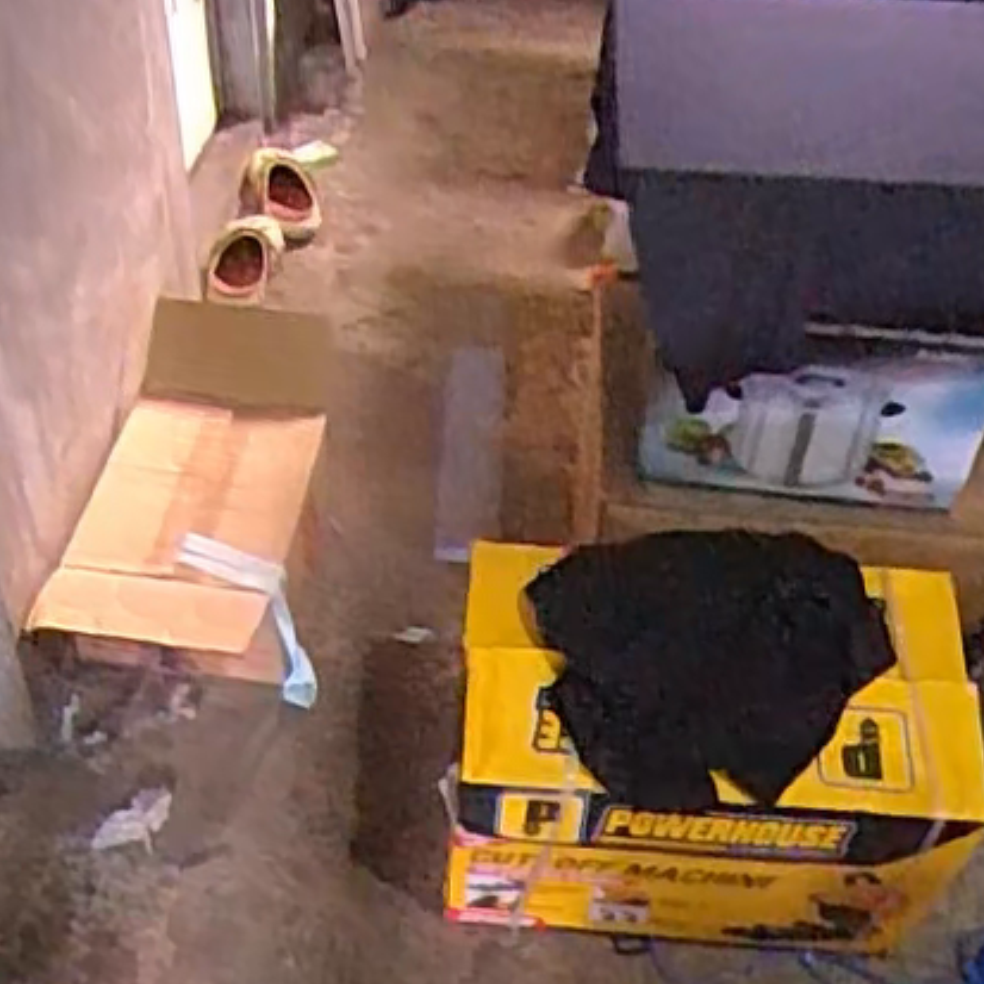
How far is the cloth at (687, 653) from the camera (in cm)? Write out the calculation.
Edge pixels: (537, 642), (893, 642)
Physical size ≈ 37.8 cm
Size in pixels = 893 - 537 = 356 px
Focal length ≈ 1330 px
Distance = focal length × physical size / size in pixels = 1330 × 37.8 / 356 = 141.2 cm
